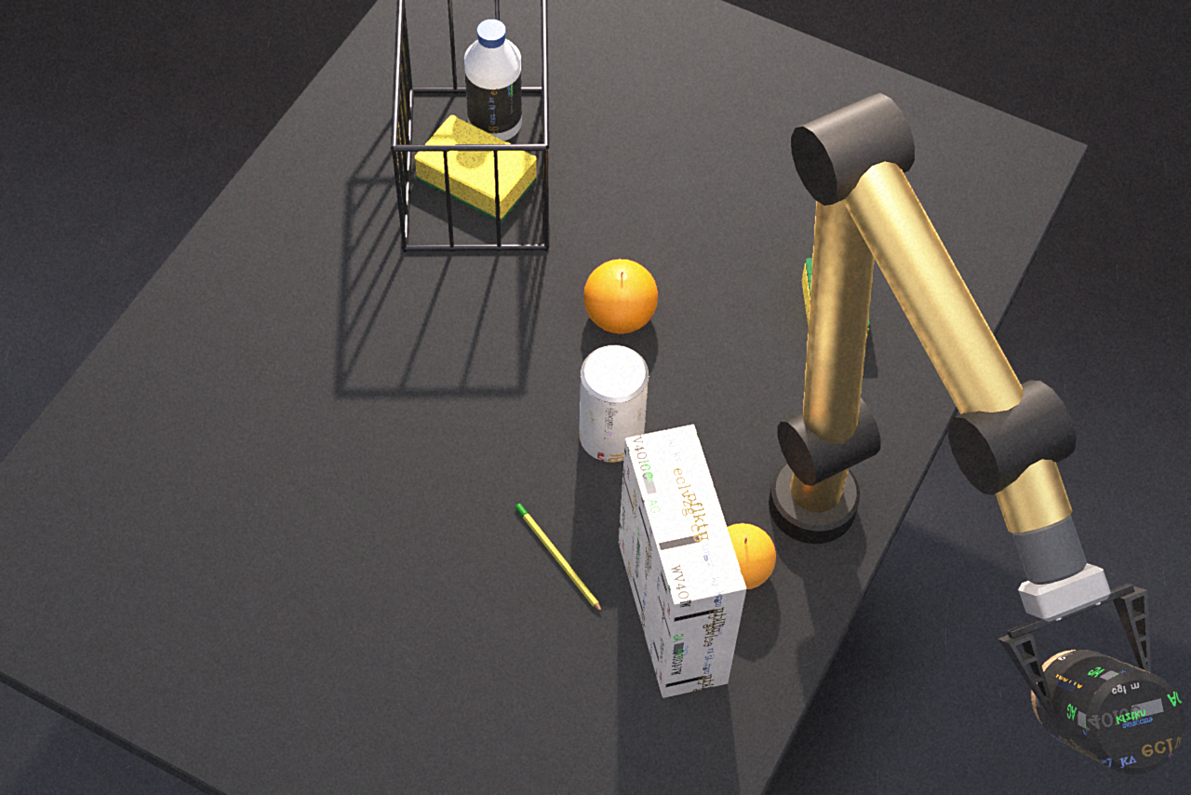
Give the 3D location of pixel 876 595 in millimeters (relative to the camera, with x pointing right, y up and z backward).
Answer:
(377, -266, -2527)

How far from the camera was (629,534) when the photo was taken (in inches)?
69.84

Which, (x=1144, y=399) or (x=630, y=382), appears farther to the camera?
(x=1144, y=399)

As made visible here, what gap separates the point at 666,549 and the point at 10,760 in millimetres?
1148

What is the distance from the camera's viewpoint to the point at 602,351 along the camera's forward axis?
183.0 cm

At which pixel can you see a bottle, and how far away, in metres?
(493, 82), 2.041 metres

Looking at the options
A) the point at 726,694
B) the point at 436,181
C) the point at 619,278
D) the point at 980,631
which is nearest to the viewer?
the point at 726,694

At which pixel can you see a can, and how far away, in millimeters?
(611,401), 1804 millimeters

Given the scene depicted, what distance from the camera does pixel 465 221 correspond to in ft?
6.775

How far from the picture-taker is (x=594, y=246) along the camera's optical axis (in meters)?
2.050

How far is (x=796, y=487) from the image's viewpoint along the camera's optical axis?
1827mm

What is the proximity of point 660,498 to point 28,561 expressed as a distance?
639 mm

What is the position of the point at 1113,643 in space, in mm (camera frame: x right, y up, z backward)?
(688, -327, -2496)

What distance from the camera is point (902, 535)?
257.7 cm

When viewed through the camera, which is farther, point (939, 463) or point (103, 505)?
point (939, 463)

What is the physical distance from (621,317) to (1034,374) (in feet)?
3.256

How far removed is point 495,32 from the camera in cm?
201.4

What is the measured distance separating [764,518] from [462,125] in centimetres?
56.9

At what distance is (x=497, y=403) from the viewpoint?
194.0cm
